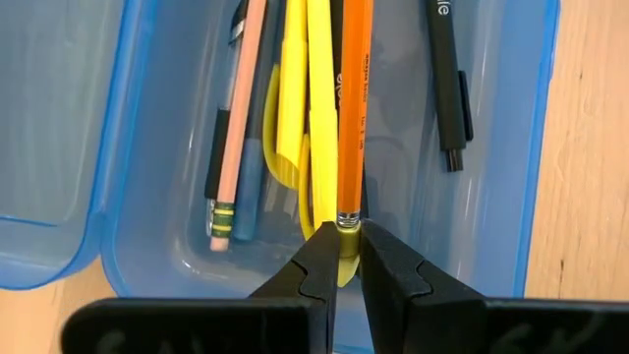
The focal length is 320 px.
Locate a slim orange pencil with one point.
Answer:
(351,108)

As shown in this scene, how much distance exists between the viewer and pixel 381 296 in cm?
7.8

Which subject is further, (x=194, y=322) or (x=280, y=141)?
(x=280, y=141)

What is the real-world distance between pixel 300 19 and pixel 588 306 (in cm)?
12.5

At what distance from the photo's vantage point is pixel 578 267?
12.5 cm

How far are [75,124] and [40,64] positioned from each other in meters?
0.035

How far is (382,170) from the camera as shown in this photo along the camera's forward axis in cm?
13.3

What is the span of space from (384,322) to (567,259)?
97 mm

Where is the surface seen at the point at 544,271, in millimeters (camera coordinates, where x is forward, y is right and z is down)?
(126, 91, 36)

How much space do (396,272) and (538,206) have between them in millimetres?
94

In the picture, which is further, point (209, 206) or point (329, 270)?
point (209, 206)

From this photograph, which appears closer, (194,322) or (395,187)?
(194,322)

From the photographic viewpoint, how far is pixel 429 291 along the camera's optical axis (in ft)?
0.197

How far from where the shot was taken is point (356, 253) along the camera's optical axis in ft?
0.322

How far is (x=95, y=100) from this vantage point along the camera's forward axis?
145 mm

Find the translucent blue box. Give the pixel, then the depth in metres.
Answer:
(147, 197), 0.134 metres

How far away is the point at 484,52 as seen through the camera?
0.134 m

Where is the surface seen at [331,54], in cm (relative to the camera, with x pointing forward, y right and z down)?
(12.1, 0.6, -4.8)

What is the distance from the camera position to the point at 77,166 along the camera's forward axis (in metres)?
0.144
